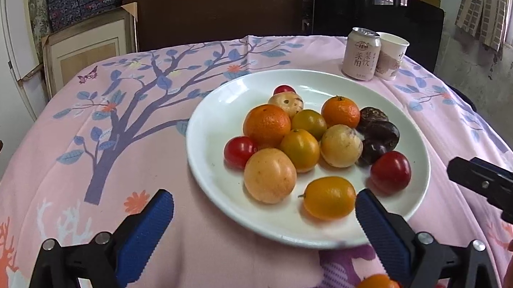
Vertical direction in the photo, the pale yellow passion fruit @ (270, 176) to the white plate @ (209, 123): up.
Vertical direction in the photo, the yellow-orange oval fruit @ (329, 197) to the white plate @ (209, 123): up.
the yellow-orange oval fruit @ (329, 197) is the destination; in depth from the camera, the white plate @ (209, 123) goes closer
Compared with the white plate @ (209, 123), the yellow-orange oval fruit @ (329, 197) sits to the right in the photo.
